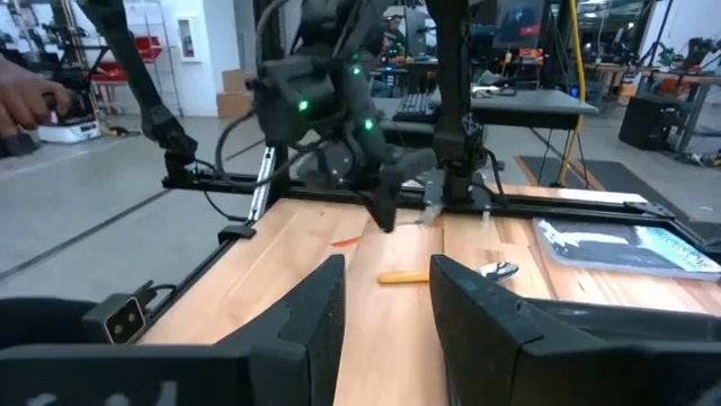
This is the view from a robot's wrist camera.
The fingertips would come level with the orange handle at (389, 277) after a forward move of 34.6 cm.
